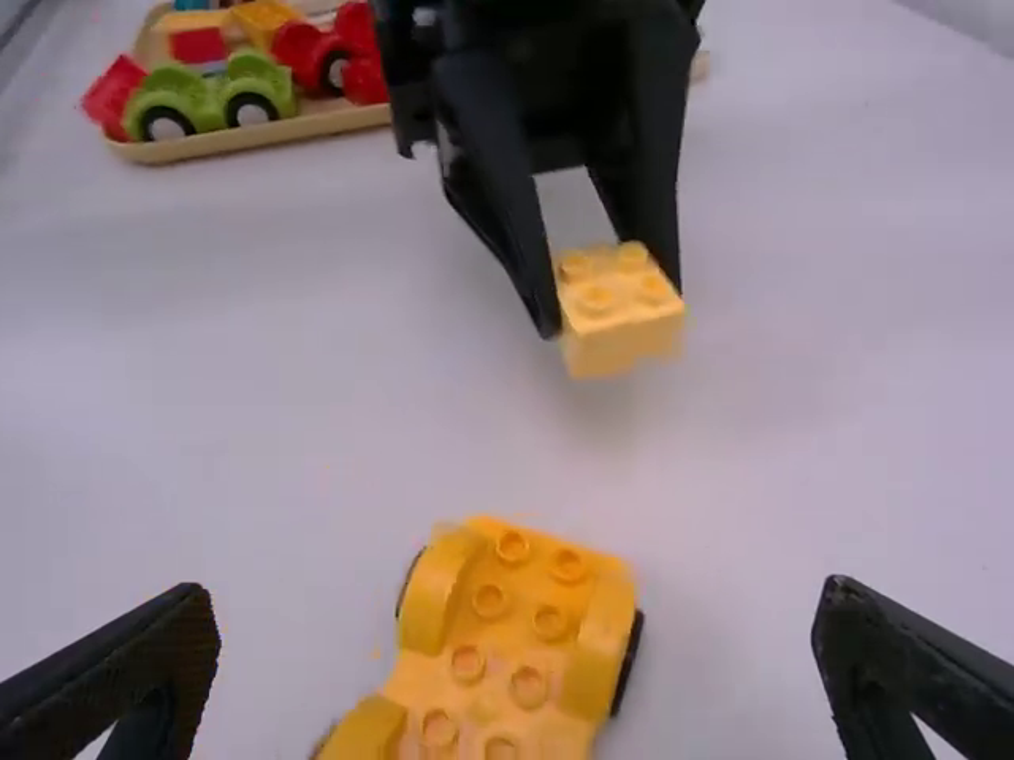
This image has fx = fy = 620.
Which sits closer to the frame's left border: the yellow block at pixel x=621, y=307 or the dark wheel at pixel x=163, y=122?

The dark wheel

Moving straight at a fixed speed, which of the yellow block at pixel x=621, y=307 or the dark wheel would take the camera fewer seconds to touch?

The yellow block

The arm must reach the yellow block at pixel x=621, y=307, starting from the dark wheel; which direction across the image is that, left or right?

Right

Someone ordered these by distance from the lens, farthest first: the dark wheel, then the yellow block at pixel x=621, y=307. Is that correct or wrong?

Correct

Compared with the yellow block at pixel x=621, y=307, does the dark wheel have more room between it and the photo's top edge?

No

